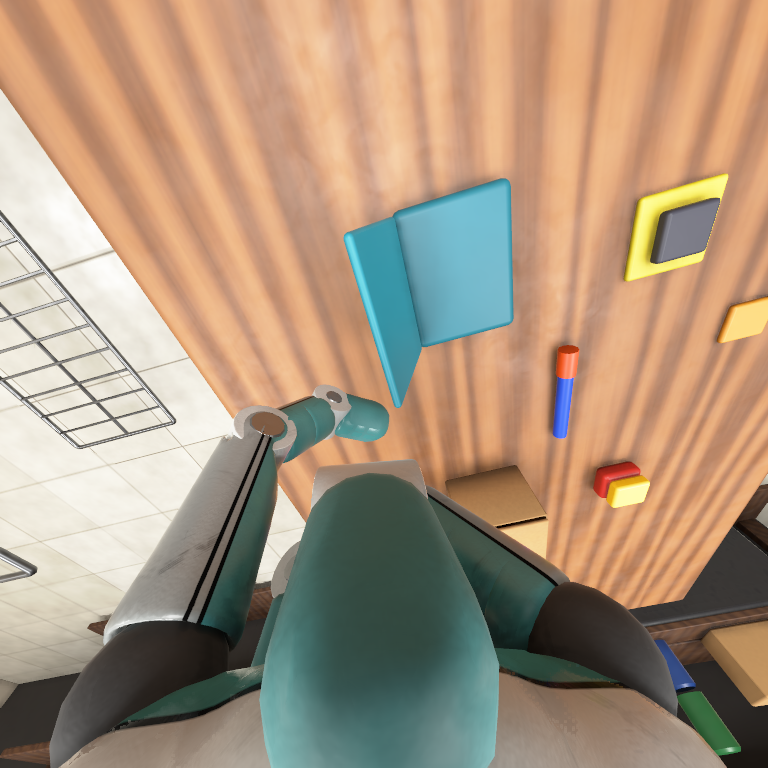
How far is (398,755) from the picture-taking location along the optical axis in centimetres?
1.4

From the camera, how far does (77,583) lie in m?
1.874

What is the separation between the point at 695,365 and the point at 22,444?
228.4 cm

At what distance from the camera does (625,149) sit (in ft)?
0.813

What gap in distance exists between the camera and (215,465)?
2.53 inches

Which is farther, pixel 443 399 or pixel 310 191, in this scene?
pixel 443 399

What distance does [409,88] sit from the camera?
0.721 feet

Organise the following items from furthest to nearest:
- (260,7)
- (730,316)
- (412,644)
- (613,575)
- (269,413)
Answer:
(613,575)
(730,316)
(260,7)
(269,413)
(412,644)

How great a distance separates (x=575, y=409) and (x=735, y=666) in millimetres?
1716

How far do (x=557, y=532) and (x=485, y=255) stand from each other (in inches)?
22.67

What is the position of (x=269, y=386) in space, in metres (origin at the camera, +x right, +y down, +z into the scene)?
(-0.145, 0.003, 0.349)

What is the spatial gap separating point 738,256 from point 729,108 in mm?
148

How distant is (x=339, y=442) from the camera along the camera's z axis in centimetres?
40.3

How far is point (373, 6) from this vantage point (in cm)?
19.7

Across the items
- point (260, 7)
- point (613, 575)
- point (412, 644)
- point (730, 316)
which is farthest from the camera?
point (613, 575)

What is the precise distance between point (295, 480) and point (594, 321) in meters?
0.467

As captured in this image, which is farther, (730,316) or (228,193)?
(730,316)

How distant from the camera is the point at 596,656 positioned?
0.122 ft

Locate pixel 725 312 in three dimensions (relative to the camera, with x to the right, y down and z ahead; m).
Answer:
(0.415, -0.087, 0.335)

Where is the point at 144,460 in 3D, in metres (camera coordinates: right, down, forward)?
(-1.180, 0.377, 1.359)

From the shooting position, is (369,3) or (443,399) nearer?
(369,3)

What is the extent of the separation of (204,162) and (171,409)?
4.251 feet

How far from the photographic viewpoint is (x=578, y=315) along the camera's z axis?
1.068 ft
